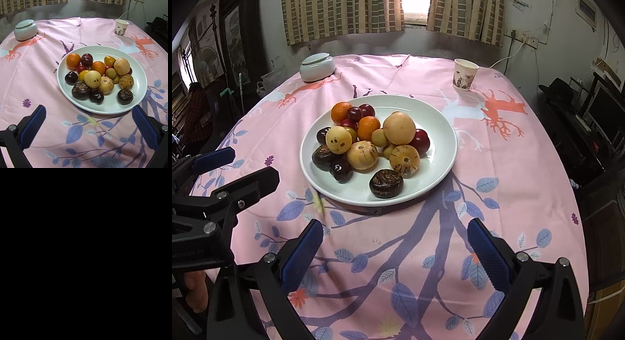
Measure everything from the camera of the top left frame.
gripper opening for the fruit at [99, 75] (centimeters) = 4
